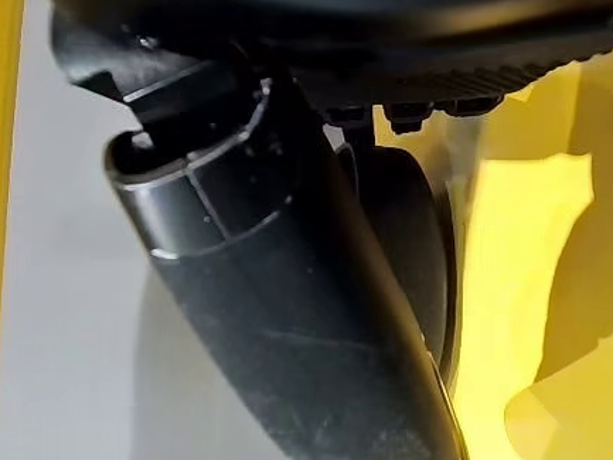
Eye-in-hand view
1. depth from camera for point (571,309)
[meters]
0.120
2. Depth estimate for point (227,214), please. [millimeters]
57
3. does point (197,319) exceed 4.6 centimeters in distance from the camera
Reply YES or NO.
YES
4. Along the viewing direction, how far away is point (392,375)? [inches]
2.8
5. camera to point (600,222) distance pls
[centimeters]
11.1
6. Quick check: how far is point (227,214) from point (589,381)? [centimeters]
11.6
